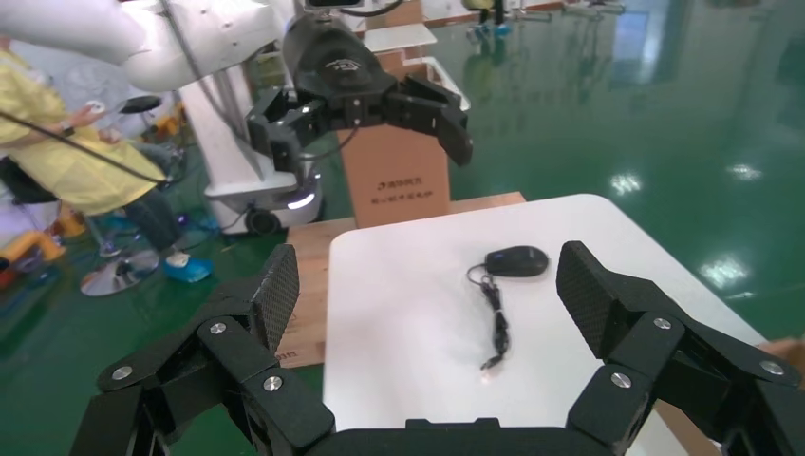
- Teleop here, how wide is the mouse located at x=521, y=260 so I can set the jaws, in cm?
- Best guess: 5.0cm.
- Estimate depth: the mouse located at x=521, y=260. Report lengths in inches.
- The mouse located at x=521, y=260 sits about 26.1in away.
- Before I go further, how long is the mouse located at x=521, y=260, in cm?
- around 10.1cm
